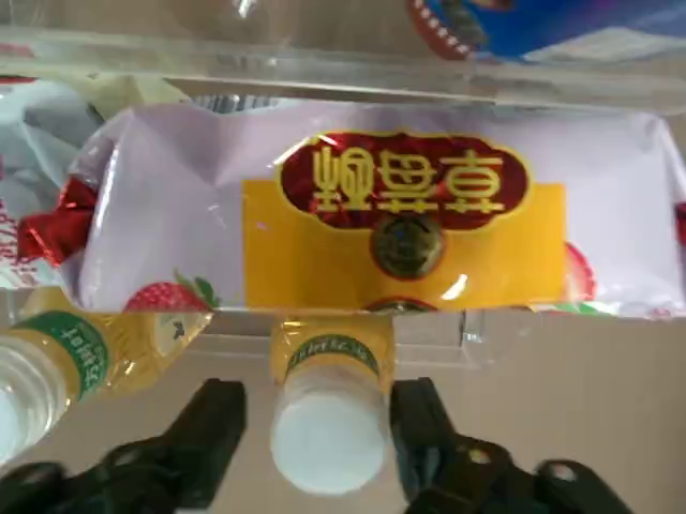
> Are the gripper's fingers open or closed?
The gripper is open, with a wide gap between its fingers.
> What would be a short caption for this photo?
Robot gripper near packaged food and drinks
> For this image, determine the depth of the point at x=165, y=132. I need it in cm. Format: JSON
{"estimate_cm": 10.2}
> How far is the juice bottle at x=327, y=412 located from the snack pack at x=374, y=230? I need it in cm. Format: JSON
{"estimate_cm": 5.5}
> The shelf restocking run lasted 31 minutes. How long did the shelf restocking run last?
It lasted 31 minutes.
> Quick one: depth of the juice bottle at x=327, y=412? I need it in cm. Format: JSON
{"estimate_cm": 12.0}
> Distance of the snack pack at x=374, y=230 from the lens? I need it in cm. Format: JSON
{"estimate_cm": 10.3}
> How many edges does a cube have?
Twelve edges
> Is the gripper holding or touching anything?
Its fingers are on either side of a white-capped bottle, but it isn't clear whether they touch it.
